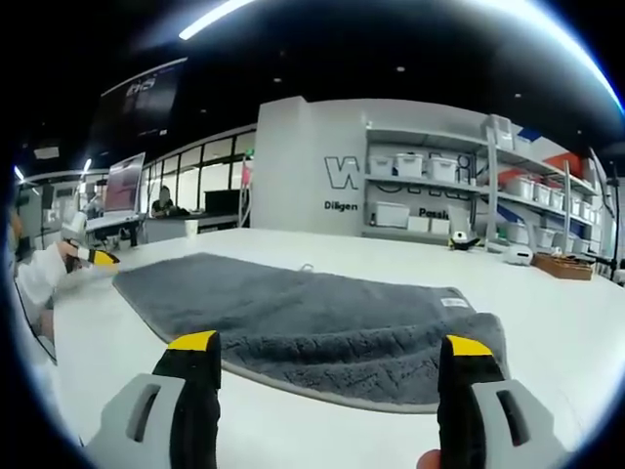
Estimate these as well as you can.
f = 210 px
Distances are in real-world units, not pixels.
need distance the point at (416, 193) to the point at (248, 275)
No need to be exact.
2550 mm

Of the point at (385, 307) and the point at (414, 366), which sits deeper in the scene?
the point at (385, 307)

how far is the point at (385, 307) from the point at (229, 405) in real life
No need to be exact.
263 mm

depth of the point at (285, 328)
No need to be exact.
241 mm

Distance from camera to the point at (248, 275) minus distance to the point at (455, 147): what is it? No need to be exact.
-1561 mm

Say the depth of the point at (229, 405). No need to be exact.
117 mm

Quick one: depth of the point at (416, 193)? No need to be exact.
2450 mm

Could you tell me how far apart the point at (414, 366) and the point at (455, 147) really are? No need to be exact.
2749 mm

